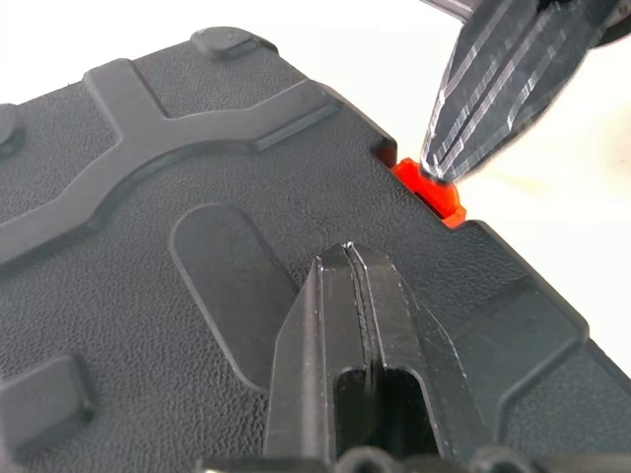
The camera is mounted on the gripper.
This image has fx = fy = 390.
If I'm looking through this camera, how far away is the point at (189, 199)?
12.8 cm
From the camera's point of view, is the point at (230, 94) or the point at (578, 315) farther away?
the point at (230, 94)
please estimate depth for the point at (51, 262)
11.4 cm
